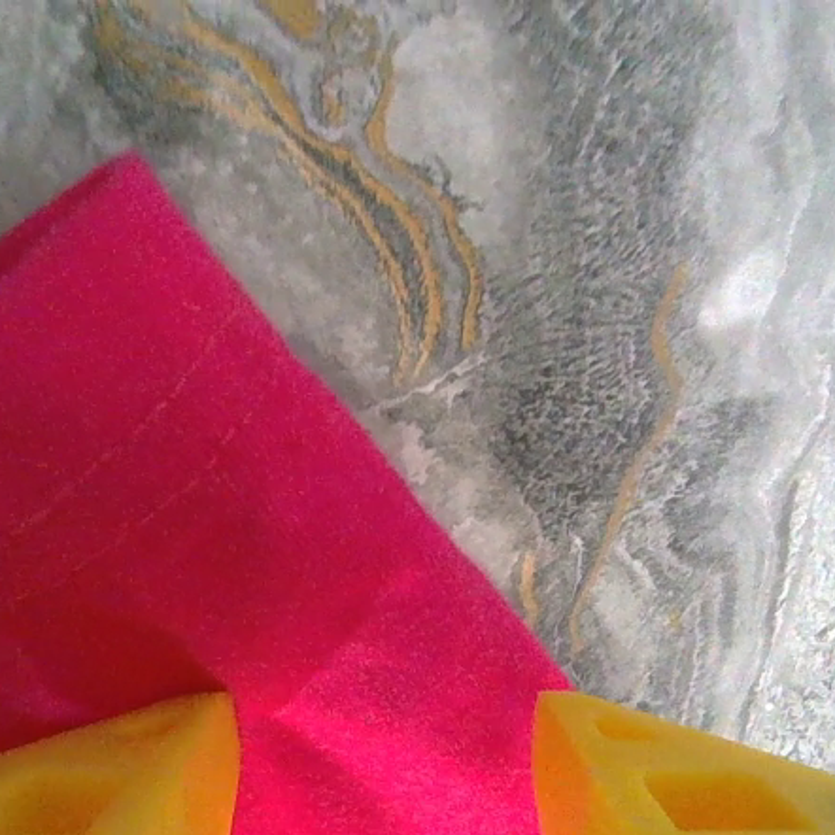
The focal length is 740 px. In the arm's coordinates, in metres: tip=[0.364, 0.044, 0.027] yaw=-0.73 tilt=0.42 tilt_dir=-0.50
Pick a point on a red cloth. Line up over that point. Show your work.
Red cloth: pixel (76, 501)
Where the gripper would land: (365, 703)
Error right in the image ≈ -0.031 m
Error up in the image ≈ 0.034 m
Image right, in the arm's axes = (cos(yaw), sin(yaw)) = (cos(-0.73), sin(-0.73)) = (0.745, -0.667)
Image up, in the arm's axes = (-sin(yaw), cos(yaw)) = (0.667, 0.745)
Move = error right × image right + error up × image up = -0.031 × (0.745, -0.667) + 0.034 × (0.667, 0.745) = (0.000, 0.046) m
New position = tip + move = (0.364, 0.044) + (0.000, 0.046) = (0.364, 0.090) m
Length of the move = √(0.000² + 0.046²) = 0.046 m
Lined up before moving (within 0.02 m)? 0.046 ≥ 0.02, so no
